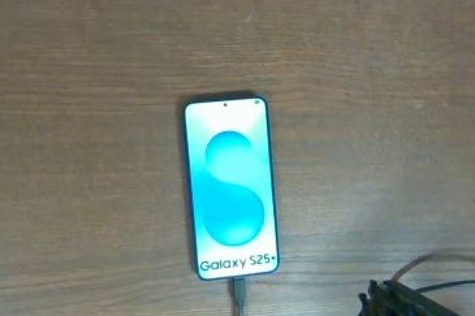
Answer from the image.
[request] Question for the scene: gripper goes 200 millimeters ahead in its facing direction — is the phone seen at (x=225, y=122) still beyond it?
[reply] Yes
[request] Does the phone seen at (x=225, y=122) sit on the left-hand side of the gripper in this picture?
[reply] No
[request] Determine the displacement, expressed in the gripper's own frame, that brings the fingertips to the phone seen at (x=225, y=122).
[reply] 41 millimeters right, 70 millimeters down, 275 millimeters forward
